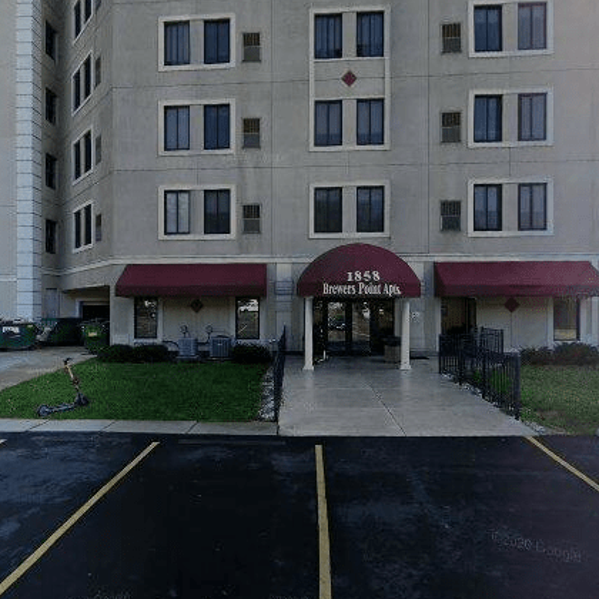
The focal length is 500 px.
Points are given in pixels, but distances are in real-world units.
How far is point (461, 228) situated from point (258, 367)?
34.6ft

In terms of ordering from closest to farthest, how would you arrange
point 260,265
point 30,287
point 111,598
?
1. point 111,598
2. point 260,265
3. point 30,287

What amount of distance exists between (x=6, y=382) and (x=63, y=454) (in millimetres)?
8890

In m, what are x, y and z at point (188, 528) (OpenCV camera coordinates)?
(-1.31, 2.71, 5.79)

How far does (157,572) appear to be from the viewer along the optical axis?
15.8ft

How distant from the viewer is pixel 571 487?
7.44 m

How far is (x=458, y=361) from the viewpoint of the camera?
16.8 meters

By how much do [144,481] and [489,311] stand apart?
60.8 feet

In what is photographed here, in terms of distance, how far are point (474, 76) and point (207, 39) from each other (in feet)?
38.9

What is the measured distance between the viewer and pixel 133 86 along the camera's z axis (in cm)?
2251

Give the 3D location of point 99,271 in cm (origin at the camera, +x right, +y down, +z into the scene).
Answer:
(-987, -135, 2405)

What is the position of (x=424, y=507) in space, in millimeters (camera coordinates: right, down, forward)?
(1618, 2720, 6597)

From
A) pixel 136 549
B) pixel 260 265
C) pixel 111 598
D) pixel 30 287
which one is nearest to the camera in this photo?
pixel 111 598

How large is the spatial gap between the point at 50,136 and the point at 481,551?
30911 mm

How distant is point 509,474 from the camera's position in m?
7.91

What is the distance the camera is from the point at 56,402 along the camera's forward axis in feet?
40.0

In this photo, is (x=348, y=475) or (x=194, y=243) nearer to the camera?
(x=348, y=475)

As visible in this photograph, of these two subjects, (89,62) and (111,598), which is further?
(89,62)

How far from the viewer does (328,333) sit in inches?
918

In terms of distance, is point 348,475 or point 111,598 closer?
point 111,598

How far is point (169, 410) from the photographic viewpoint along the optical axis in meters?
11.7

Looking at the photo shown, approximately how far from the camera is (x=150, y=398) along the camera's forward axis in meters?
13.0

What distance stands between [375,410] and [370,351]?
36.8 feet
